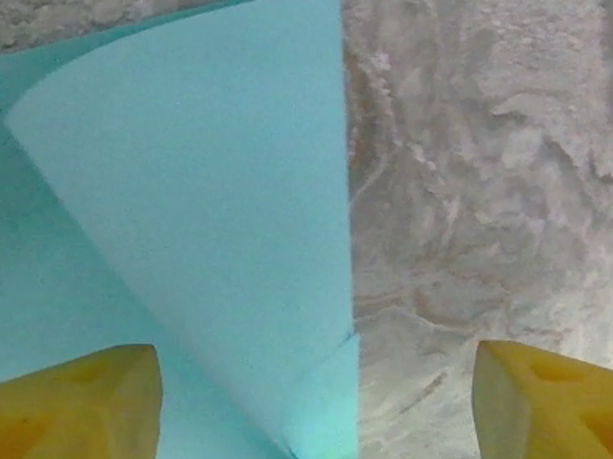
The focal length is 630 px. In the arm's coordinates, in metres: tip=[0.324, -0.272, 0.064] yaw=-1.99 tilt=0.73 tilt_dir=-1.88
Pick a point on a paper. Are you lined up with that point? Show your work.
Paper: at (128, 184)
Going straight down, the gripper lands at: (156, 250)
Offset right in the image ~ -0.004 m
Offset up in the image ~ 0.017 m
Image right, in the arm's axes = (cos(yaw), sin(yaw)) = (cos(-1.99), sin(-1.99)) = (-0.407, -0.913)
Image up, in the arm's axes = (-sin(yaw), cos(yaw)) = (0.913, -0.407)
Move = offset right * image right + offset up * image up = -0.004 * (-0.407, -0.913) + 0.017 * (0.913, -0.407) = (0.017, -0.003) m
Target = tip + move = (0.324, -0.272) + (0.017, -0.003) = (0.341, -0.275) m
Distance to move = sqrt(0.017**2 + (-0.003)**2) = 0.017 m
Lined up (within 0.02 m)? 0.017 < 0.02, so yes
